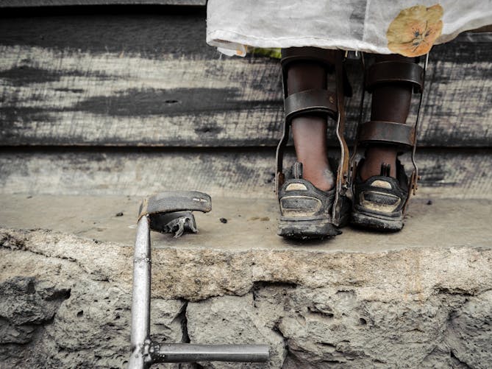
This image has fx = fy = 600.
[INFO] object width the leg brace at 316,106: 7 cm
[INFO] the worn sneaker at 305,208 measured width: 8 cm
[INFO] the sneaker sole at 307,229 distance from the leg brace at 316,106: 16 cm
